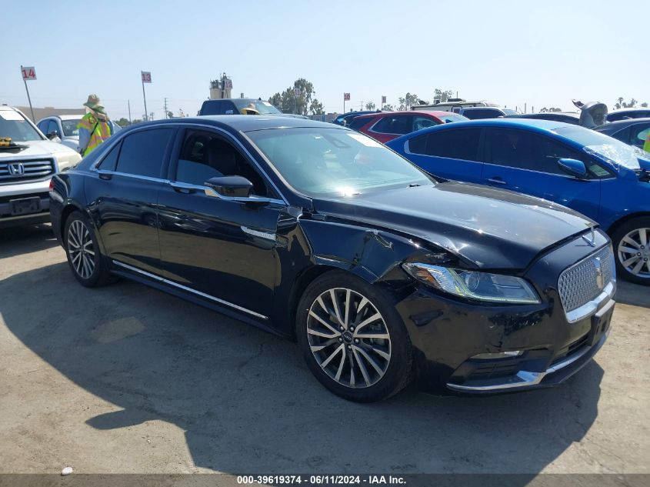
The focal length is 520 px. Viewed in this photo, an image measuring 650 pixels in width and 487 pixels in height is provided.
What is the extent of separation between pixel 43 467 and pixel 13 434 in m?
0.43

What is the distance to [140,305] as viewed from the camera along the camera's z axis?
4867 millimetres

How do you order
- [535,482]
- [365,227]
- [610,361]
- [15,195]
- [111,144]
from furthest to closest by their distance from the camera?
1. [15,195]
2. [111,144]
3. [610,361]
4. [365,227]
5. [535,482]

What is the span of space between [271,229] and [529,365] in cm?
172

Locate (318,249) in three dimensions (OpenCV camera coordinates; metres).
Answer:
(-0.04, 0.04, 3.12)

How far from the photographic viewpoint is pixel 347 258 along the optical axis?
9.77 feet

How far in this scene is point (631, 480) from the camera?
2469 mm

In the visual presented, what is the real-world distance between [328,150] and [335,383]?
1781mm

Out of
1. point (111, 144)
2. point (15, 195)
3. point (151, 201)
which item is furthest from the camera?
point (15, 195)

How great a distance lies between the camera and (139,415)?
3086 millimetres

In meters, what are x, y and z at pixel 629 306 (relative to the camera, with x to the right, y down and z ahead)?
(2.69, 0.56, 4.63)

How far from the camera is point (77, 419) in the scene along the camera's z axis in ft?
10.1

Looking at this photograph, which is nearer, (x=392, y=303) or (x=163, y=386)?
(x=392, y=303)

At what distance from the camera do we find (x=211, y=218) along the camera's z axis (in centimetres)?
378

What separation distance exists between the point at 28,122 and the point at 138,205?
17.1 feet

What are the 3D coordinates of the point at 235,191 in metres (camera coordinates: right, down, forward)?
(-0.58, -0.34, 3.42)

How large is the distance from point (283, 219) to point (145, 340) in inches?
65.3

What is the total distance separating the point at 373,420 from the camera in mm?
2975

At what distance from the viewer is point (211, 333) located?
13.9 feet

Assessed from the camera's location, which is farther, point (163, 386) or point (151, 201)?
point (151, 201)

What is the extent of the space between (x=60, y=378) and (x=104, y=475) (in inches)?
48.7

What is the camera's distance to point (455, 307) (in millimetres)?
2654

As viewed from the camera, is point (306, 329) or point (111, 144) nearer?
point (306, 329)
